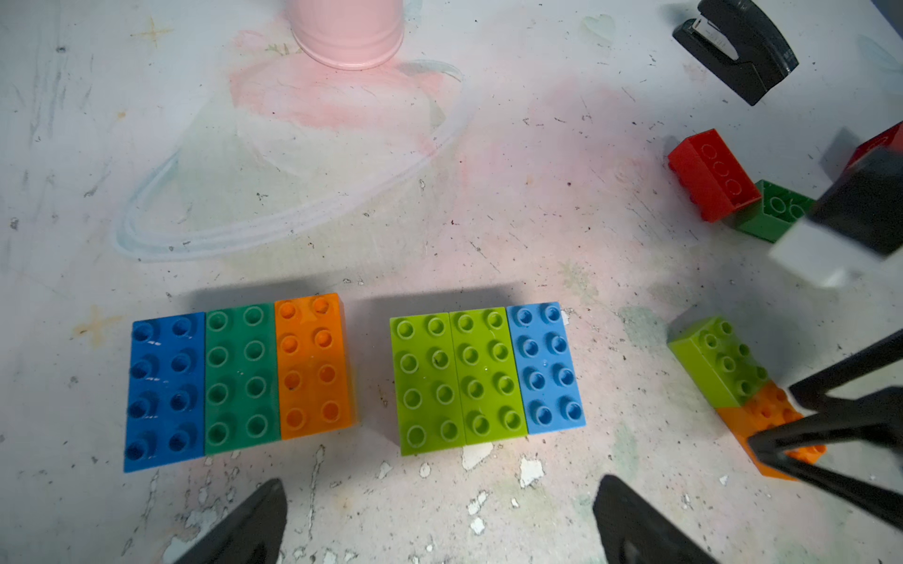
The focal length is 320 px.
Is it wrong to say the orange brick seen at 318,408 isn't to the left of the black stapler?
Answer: yes
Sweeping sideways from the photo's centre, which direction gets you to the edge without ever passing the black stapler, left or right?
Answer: left
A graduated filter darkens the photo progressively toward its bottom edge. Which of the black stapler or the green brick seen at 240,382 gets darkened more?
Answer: the green brick
